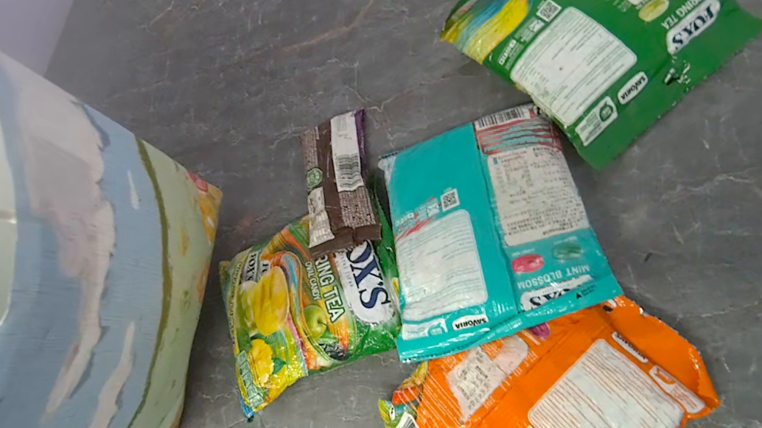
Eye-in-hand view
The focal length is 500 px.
The teal packet @ column 504, row 265 is the target; the vertical direction the green packet @ column 592, row 20 needs to travel in the image is down.
For the orange packet @ column 528, row 422 to be centred across the width of the image, it must move to the left.
To be in the horizontal centre of the wrist-camera image, the teal packet @ column 504, row 265 would need to be nudged to the left.
camera-frame move from the green packet @ column 592, row 20 to the orange packet @ column 528, row 422: 0.059 metres to the left, 0.229 metres down and 0.050 metres back
